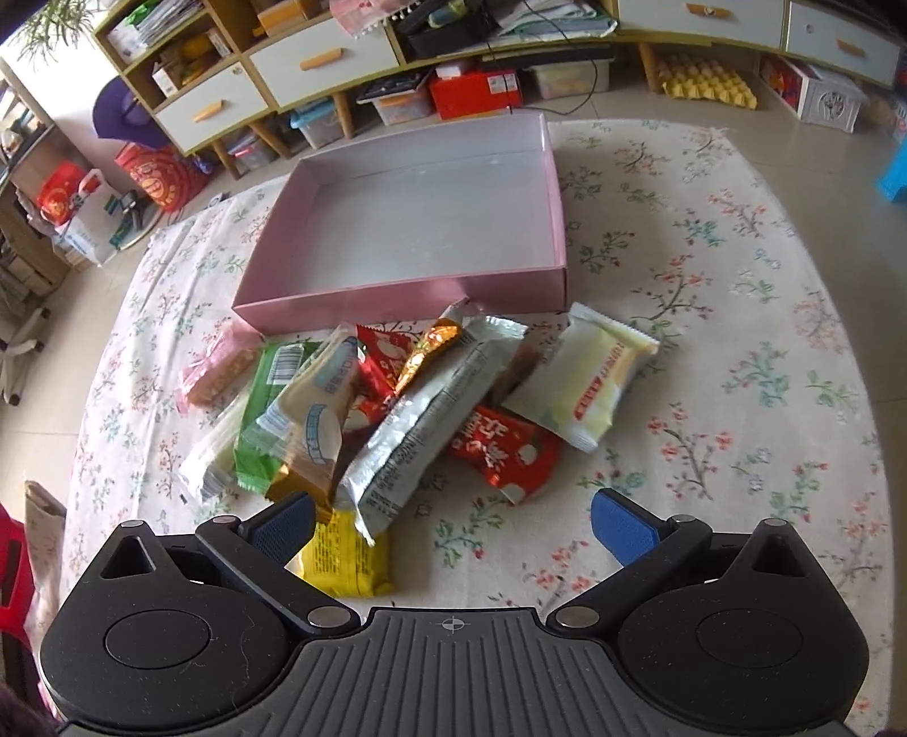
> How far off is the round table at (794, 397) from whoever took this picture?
approx. 208 mm
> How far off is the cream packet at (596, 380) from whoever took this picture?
approx. 240 mm
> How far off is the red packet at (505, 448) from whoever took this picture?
approx. 223 mm
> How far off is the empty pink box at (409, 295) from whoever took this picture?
approx. 279 mm
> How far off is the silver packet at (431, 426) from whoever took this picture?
approx. 218 mm
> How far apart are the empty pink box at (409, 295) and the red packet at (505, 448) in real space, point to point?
approx. 124 mm
